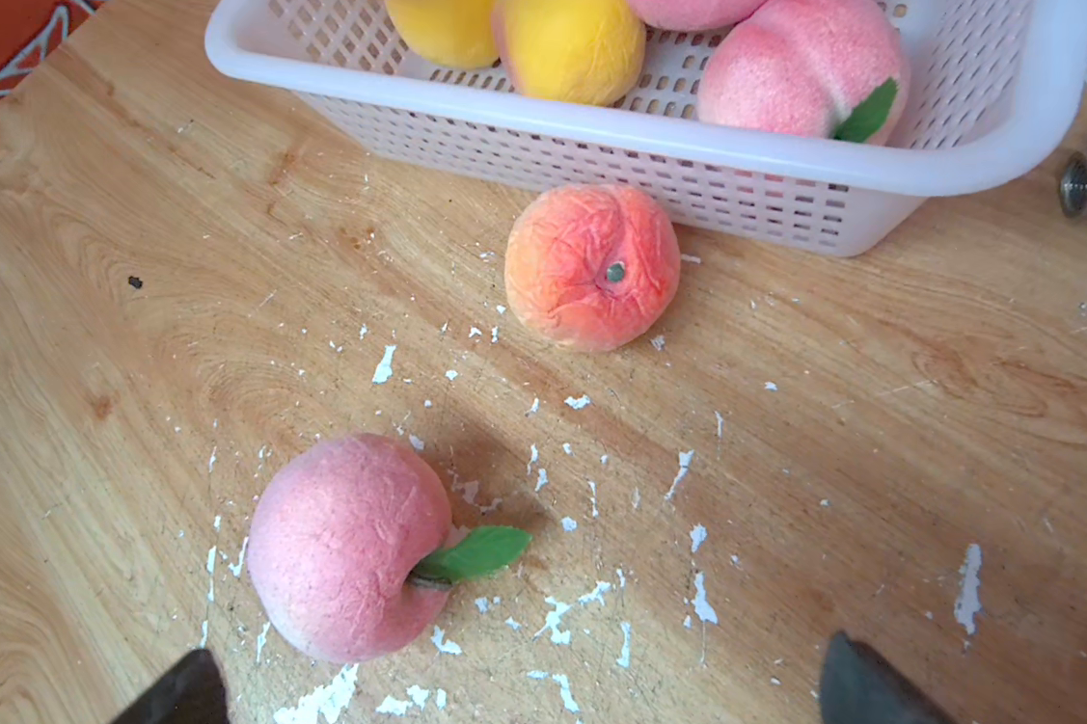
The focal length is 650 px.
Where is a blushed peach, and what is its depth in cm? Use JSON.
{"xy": [592, 250], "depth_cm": 24.8}
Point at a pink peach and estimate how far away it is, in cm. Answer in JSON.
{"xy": [805, 62], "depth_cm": 24.6}
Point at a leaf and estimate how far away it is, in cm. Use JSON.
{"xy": [869, 114], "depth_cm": 24.0}
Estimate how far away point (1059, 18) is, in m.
0.192
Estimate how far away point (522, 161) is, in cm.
30.2
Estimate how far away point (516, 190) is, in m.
0.358
